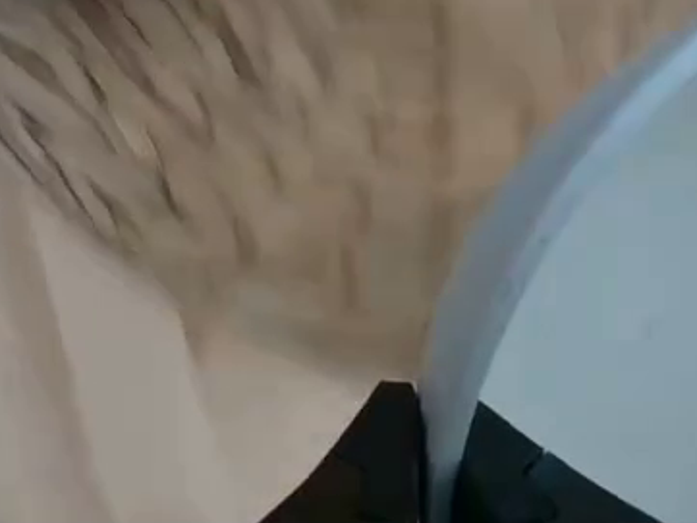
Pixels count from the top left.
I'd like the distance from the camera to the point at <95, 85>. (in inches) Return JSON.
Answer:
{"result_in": 7.8}
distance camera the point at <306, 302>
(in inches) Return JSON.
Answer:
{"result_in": 8.0}
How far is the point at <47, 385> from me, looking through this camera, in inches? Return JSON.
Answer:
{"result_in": 8.3}
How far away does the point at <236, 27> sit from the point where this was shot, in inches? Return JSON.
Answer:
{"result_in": 7.7}
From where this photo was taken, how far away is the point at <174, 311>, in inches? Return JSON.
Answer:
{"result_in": 8.1}
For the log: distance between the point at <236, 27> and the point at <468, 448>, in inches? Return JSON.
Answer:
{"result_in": 6.3}
